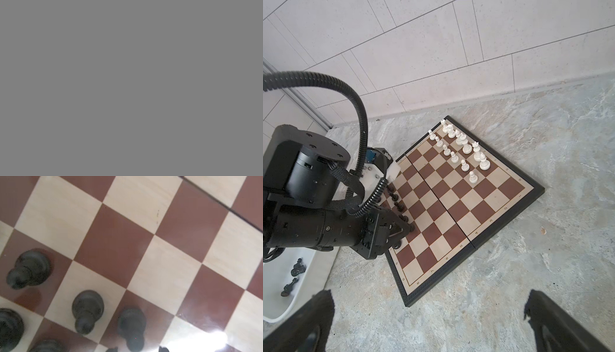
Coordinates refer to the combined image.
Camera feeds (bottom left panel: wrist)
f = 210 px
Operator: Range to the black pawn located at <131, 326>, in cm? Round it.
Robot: around 11 centimetres
